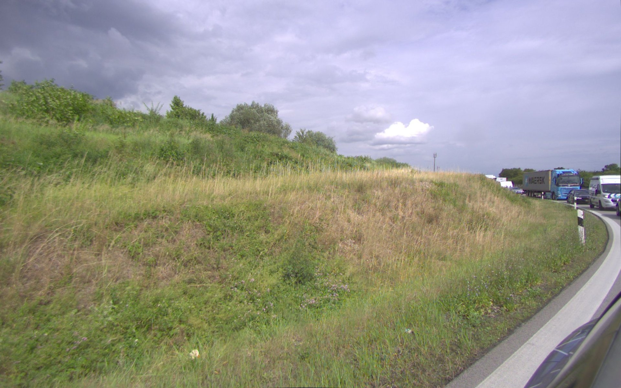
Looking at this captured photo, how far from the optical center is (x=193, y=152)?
571 inches

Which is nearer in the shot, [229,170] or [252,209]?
[252,209]

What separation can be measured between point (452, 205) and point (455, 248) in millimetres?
4485

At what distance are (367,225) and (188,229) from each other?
4984 mm

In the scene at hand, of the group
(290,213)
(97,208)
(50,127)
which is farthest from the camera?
(50,127)

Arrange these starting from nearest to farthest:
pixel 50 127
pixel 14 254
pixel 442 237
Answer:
pixel 14 254, pixel 442 237, pixel 50 127

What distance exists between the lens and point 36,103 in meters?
14.3

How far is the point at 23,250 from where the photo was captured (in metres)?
4.12

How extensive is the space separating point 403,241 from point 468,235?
127 inches

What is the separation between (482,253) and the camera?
9.37m

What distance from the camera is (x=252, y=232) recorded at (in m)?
6.38

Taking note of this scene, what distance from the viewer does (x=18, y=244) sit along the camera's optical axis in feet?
14.1

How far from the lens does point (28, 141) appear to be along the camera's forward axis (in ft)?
33.4

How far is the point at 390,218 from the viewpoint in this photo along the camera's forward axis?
10.1m

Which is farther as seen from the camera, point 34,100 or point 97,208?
point 34,100

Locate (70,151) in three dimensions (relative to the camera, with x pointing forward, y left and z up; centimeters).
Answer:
(1015, 745, 119)

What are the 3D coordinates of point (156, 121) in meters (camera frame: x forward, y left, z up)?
(20.67, 9.63, 4.29)

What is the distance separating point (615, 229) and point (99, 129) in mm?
22480

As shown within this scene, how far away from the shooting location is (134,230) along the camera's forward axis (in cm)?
543

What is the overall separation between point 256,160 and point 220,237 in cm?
1054

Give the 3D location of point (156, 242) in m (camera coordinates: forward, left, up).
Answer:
(5.18, 2.43, -0.81)

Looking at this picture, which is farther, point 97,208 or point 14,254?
point 97,208

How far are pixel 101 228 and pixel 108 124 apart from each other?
14.0 m
